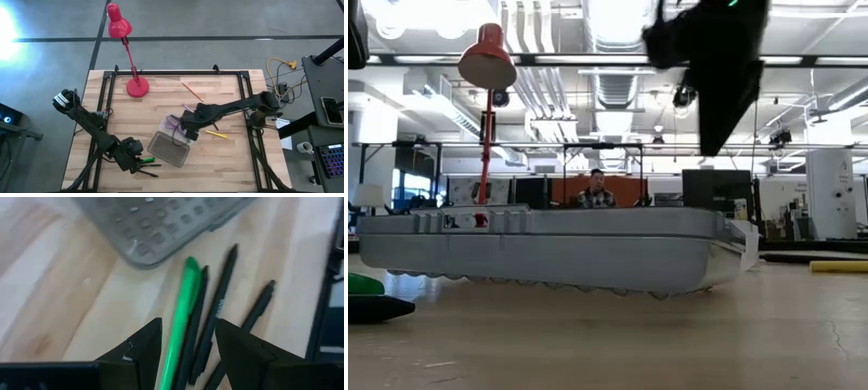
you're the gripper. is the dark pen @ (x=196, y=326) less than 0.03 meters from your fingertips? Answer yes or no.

no

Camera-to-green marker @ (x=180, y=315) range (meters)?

0.160 meters

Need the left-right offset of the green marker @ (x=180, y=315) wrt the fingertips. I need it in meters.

left: 0.004 meters

